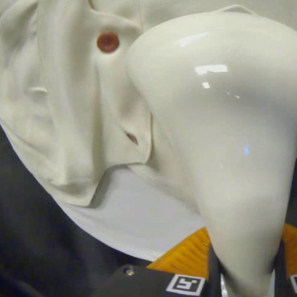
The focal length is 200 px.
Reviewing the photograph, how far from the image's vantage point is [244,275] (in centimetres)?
8.8

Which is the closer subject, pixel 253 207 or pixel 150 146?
pixel 253 207

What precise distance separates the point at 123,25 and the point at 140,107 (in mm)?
64

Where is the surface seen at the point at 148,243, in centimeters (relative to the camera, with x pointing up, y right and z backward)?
(-18.1, -2.1, -31.7)

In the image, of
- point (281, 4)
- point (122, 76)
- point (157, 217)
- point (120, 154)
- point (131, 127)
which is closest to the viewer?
point (281, 4)

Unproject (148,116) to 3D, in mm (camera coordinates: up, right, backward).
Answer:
(25, 0, -144)

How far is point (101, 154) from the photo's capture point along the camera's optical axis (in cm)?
18.3

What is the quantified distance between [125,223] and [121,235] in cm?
6.1

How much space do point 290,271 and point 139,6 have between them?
17.8 cm

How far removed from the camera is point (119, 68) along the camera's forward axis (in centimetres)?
12.4

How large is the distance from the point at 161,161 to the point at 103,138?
5.4 cm

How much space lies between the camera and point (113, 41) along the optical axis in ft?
0.369

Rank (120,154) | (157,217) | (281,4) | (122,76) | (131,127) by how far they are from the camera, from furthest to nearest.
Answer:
1. (157,217)
2. (120,154)
3. (131,127)
4. (122,76)
5. (281,4)

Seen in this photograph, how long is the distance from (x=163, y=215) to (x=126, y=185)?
2.51 inches

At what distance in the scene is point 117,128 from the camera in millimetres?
158

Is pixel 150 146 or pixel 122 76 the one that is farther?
pixel 150 146

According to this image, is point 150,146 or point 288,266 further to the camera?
point 150,146

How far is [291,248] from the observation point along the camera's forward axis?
8.1 centimetres

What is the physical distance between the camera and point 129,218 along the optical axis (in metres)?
0.265

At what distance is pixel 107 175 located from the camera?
8.17 inches

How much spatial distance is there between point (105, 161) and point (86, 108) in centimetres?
6.2

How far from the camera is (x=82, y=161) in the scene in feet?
0.628

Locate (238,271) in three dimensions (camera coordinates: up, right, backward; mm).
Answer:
(-82, 40, -90)
